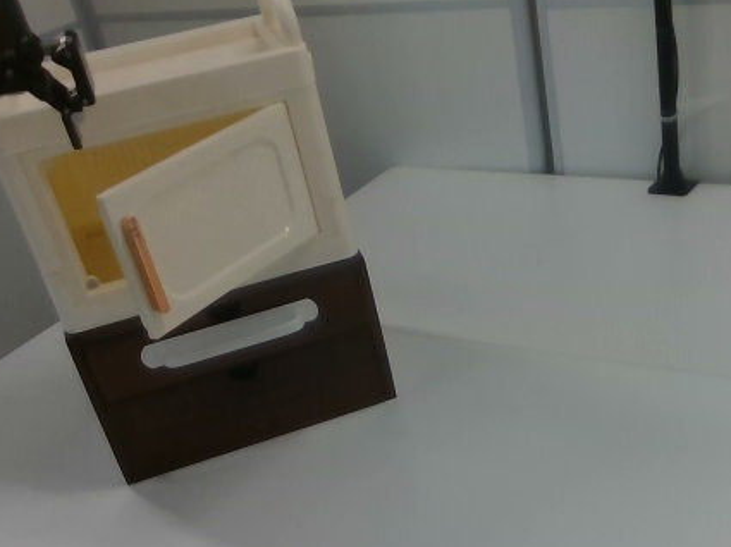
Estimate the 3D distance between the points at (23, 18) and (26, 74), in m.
0.048
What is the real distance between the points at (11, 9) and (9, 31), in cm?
1.7
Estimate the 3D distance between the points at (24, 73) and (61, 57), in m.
0.032
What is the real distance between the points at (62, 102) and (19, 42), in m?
0.069
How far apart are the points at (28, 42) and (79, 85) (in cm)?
5.3
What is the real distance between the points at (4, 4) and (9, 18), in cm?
1.1
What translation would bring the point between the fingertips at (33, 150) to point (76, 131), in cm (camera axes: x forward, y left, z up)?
-0.9, -4.3, 1.5
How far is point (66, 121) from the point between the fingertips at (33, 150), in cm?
5.2
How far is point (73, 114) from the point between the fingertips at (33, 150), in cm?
6.2
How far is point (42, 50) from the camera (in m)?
0.884
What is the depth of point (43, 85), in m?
0.913
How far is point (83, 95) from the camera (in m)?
0.919
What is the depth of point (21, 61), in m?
0.881
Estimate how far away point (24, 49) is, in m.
0.874
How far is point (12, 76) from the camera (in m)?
0.880
